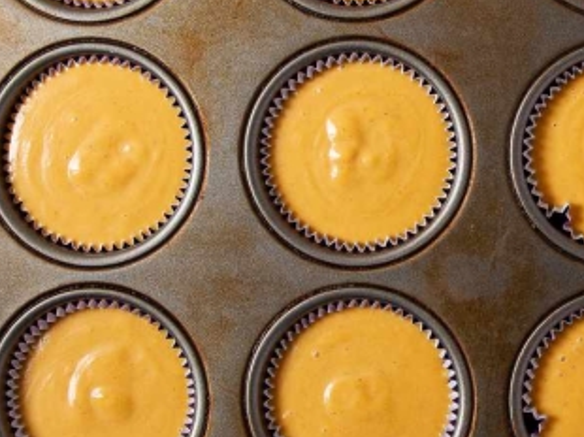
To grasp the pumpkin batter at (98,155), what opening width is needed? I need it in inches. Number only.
2.3
